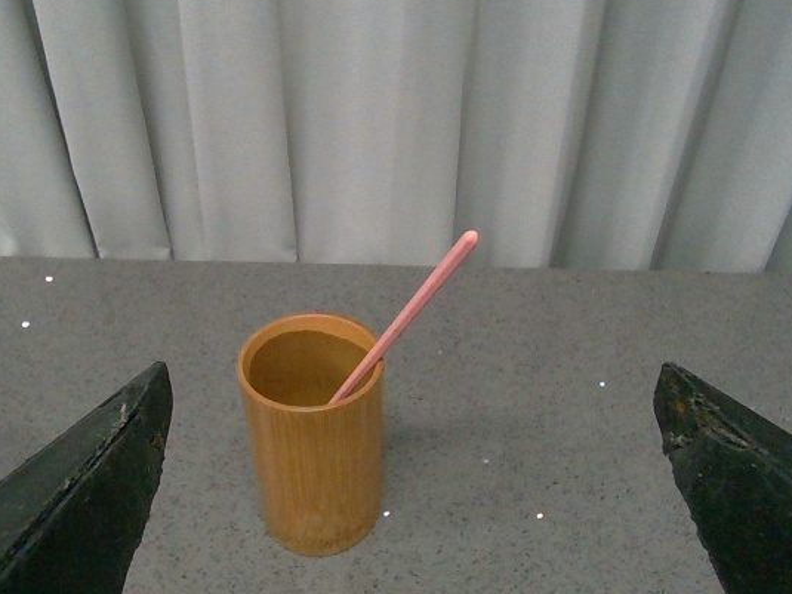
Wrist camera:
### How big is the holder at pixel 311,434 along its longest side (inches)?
It comes to about 5.7in.

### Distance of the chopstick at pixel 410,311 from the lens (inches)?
About 11.8in.

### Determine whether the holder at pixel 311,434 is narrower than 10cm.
Yep.

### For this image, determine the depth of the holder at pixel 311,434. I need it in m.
The camera is 0.301m from the holder at pixel 311,434.

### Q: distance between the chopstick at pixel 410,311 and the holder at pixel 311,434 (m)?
Roughly 0.081m in a straight line.

